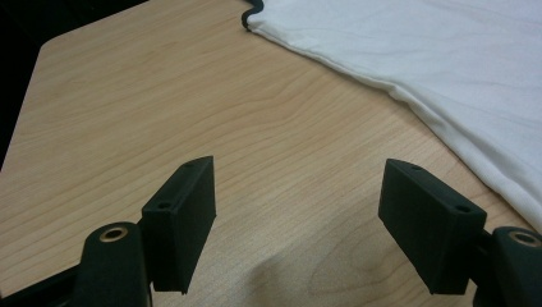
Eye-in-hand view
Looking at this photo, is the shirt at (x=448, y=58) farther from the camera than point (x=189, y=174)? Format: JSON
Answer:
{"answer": true}
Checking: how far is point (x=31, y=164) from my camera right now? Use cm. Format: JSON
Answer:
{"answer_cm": 20.5}
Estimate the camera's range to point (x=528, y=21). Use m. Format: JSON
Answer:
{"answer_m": 0.187}
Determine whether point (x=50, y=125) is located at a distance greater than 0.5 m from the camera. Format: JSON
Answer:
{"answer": false}
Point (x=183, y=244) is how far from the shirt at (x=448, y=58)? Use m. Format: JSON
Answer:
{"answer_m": 0.196}
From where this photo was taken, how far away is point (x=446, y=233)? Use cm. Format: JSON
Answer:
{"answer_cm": 6.6}
